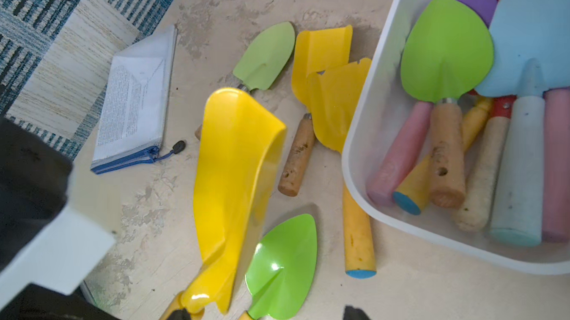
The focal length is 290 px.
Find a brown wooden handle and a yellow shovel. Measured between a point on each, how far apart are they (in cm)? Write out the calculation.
Brown wooden handle: pixel (299, 156), depth ≈ 29.7 cm
Yellow shovel: pixel (242, 131), depth ≈ 12.9 cm
Gap in the image plane ≈ 4.6 cm
Depth gap = 29.7 - 12.9 = 16.8 cm
Total distance = sqrt(gap in the image plane^2 + depth gap^2) = sqrt(4.6^2 + 16.8^2) = 17.4 cm
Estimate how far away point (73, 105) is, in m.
0.57
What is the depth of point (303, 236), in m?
0.28
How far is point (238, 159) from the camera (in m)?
0.13
